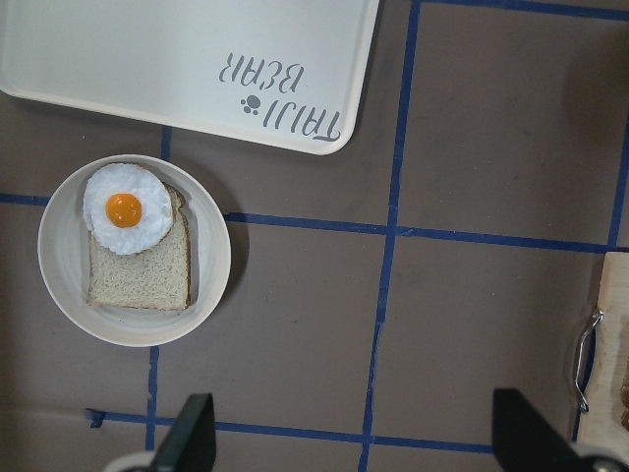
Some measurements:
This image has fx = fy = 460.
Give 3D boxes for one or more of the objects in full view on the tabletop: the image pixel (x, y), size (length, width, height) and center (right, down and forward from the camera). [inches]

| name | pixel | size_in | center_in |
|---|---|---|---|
| white plate | [63, 257] | [7.6, 7.6, 1.0] | [-7.2, 0.7, 18.8] |

